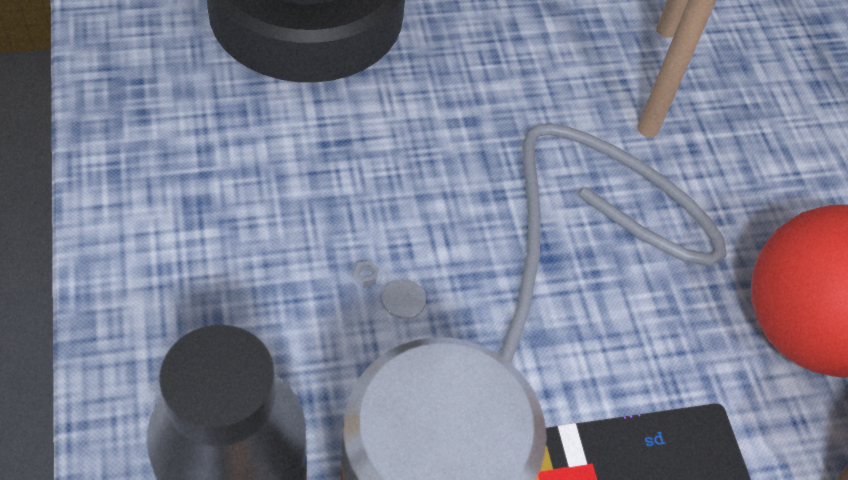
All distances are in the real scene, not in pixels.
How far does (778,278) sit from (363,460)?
0.713 ft

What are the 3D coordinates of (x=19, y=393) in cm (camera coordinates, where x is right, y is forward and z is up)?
(-51.8, 133.8, -19.7)

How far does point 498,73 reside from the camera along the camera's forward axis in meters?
0.52

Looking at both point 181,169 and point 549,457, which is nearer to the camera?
point 549,457

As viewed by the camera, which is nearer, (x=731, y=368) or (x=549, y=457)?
(x=549, y=457)

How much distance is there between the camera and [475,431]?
10.52 inches

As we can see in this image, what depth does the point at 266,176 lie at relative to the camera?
18.52 inches

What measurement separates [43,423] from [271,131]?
0.97 m

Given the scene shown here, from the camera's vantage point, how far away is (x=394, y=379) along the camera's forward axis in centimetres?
27.3

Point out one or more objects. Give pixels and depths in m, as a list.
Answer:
- nut (366, 267): 0.446 m

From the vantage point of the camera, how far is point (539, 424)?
27.2cm

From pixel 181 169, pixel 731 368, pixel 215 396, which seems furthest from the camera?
pixel 181 169

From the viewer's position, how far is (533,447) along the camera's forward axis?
26.7cm

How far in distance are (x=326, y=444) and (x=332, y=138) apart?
0.15 meters

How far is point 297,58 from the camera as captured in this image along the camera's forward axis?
48.4cm

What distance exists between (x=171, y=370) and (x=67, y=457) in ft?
0.46

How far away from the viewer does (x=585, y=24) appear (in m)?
0.54

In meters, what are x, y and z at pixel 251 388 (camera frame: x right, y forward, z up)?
(-0.046, 0.275, -0.039)
